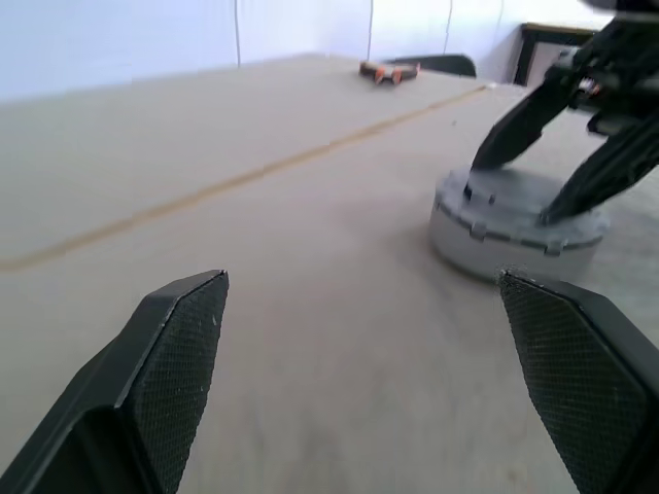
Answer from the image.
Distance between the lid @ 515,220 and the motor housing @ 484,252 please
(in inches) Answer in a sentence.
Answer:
The Euclidean distance from the lid @ 515,220 to the motor housing @ 484,252 measures 0.9 in.
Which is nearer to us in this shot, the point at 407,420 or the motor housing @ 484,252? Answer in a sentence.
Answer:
In the depth comparison of the point at 407,420 and the motor housing @ 484,252, the closer one is the point at 407,420.
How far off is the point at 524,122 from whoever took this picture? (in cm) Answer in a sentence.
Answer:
The camera is separated from the point at 524,122 by 23.8 cm.
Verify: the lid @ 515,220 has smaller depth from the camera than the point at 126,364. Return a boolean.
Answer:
false
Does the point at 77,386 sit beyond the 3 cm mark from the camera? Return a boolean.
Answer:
true
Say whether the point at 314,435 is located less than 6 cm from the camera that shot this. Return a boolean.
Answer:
false
